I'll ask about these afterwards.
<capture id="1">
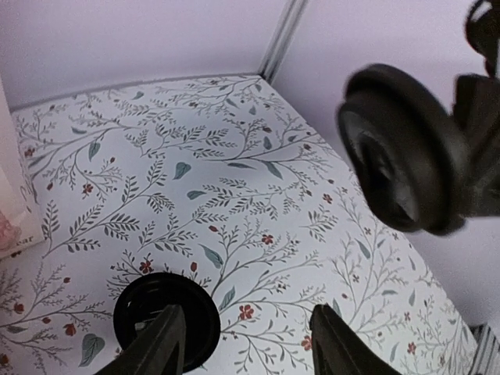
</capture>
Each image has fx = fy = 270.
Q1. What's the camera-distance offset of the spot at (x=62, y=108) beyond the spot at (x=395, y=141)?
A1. 23.5 centimeters.

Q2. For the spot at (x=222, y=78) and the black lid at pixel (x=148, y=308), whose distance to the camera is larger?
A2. The spot at (x=222, y=78).

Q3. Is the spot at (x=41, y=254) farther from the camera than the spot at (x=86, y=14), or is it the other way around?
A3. The spot at (x=86, y=14).

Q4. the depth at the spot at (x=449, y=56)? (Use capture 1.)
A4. 29.7 centimeters.

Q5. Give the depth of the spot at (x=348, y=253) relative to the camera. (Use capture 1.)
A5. 32.6 centimeters.

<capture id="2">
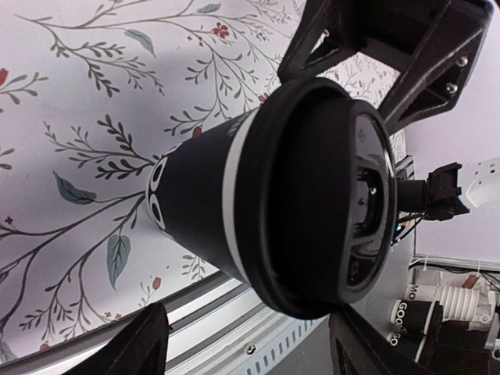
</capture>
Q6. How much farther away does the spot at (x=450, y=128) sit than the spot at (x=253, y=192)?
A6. 43.9 centimeters.

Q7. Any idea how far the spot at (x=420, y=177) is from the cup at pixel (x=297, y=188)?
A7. 69.7 centimeters.

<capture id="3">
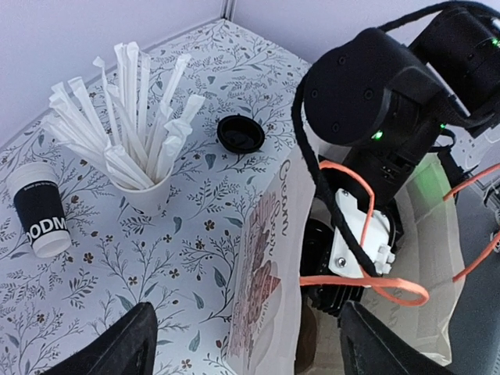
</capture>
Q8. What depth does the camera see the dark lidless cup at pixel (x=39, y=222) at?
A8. 28.5 centimeters.

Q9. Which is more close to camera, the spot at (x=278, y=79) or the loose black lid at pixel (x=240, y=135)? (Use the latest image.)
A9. The loose black lid at pixel (x=240, y=135).

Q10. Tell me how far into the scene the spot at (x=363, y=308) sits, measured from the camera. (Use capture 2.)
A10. 38.4 centimeters.

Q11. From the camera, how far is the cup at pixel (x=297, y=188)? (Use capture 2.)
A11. 7.1 centimeters.

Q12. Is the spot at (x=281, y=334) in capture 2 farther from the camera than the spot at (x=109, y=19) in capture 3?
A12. No.

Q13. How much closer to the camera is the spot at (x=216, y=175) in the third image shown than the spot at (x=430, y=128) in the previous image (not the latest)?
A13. 9.4 centimeters.

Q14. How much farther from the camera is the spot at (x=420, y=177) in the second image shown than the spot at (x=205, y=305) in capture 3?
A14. 25.9 centimeters.

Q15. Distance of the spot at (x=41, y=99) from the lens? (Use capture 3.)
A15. 43.6 centimeters.

